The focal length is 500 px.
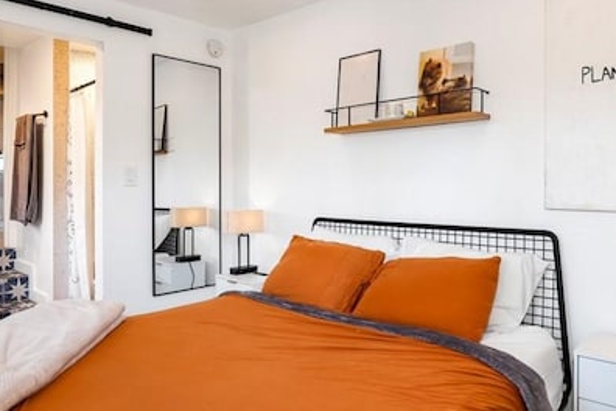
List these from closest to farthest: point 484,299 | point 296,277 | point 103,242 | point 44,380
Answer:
point 44,380
point 484,299
point 296,277
point 103,242

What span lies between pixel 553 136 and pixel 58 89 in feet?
13.4

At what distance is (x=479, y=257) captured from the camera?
7.92 feet

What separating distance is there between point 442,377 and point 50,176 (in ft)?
13.8

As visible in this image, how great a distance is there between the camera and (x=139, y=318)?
234 cm

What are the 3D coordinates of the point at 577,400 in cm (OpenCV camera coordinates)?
(109, 79, 208)

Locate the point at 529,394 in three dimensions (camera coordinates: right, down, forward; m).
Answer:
(0.74, 0.63, 1.70)

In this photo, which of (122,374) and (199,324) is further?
(199,324)

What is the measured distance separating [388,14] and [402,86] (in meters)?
0.48

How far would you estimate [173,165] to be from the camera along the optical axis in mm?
3857

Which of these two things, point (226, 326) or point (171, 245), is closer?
point (226, 326)

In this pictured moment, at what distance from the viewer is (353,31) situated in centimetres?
331

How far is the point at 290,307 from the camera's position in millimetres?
2526

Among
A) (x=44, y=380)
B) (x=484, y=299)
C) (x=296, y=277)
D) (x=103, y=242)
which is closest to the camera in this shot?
(x=44, y=380)

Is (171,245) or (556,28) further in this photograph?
(171,245)

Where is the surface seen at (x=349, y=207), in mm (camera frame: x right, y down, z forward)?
(276, 13, 3377)

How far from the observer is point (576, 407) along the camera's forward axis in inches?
82.0

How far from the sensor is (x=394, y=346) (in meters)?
1.96

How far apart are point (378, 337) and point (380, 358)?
242mm

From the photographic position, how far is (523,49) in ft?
8.38

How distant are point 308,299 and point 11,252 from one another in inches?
147

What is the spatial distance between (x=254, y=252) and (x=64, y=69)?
245 centimetres

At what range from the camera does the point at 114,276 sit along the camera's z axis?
11.6ft
